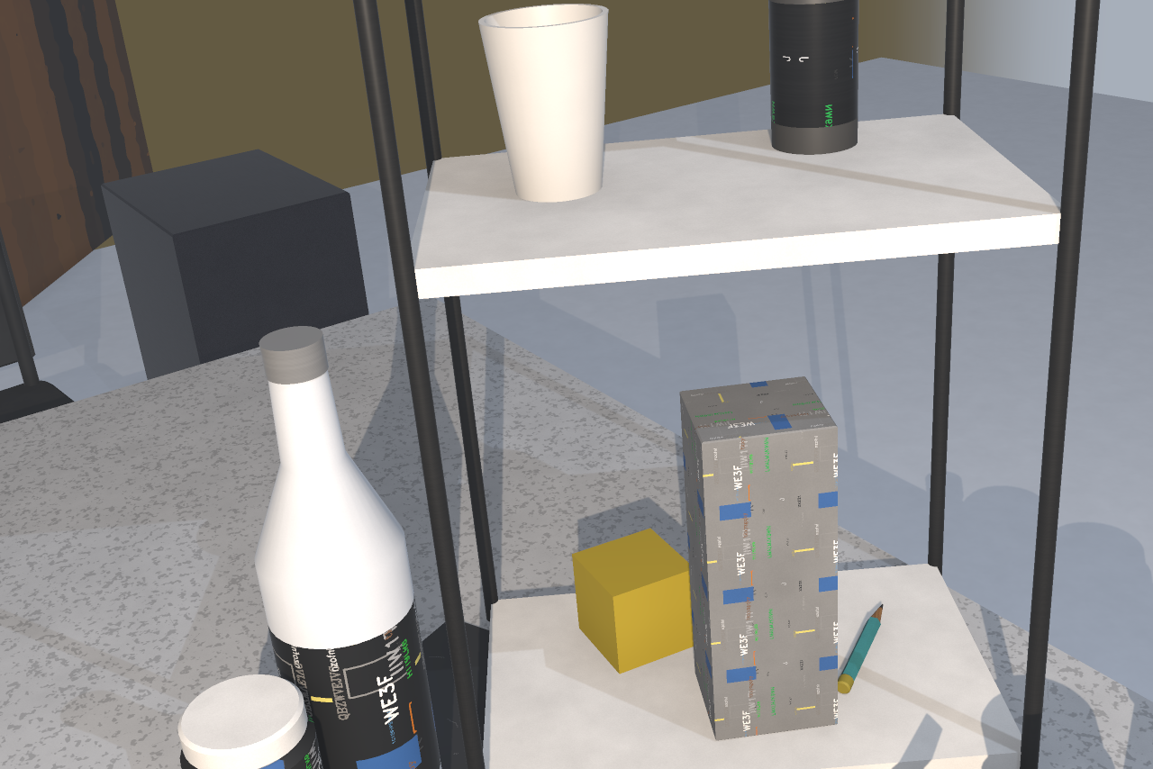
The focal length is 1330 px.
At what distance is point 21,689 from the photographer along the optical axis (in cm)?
90.3

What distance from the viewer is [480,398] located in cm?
126.5

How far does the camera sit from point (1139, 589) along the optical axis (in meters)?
2.428

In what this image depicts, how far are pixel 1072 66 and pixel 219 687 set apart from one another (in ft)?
1.636

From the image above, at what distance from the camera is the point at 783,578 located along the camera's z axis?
0.731m

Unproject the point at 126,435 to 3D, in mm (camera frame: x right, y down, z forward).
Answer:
(-425, 48, 1255)

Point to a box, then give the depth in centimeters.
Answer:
(762, 555), 72.4 centimeters

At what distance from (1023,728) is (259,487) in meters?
0.664

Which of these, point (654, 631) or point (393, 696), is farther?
point (654, 631)

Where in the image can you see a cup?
[550, 95]

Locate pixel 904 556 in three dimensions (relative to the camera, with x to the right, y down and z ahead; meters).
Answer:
(0.639, 0.334, 2.590)

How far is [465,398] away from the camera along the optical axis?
854mm

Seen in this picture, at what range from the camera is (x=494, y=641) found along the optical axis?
0.881 meters

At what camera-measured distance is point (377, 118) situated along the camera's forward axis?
1.906ft

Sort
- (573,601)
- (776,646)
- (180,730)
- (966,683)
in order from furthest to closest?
(573,601) → (966,683) → (776,646) → (180,730)

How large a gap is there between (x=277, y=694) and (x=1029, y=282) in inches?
137.77

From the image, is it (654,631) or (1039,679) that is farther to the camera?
(654,631)

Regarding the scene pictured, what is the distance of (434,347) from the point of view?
4.556ft

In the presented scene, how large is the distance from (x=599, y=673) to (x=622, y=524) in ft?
0.682
